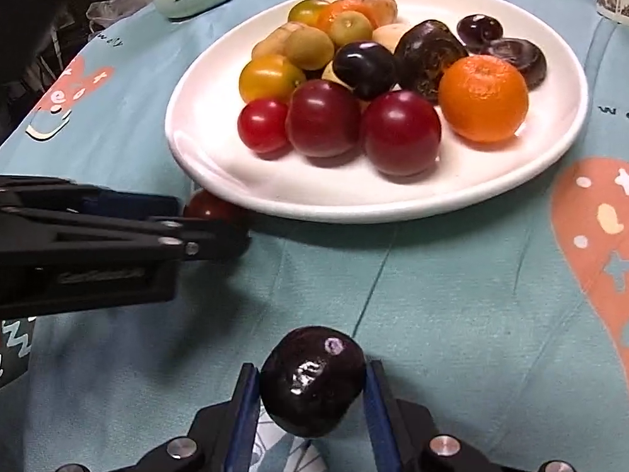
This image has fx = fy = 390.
A grasp on the dark plum requires a jaw opening of about 3.0 centimetres.
Along the camera's viewing axis, the dark plum is 11.2 centimetres out.
From where the picture was taken, the red tomato is about 18.0 centimetres away.
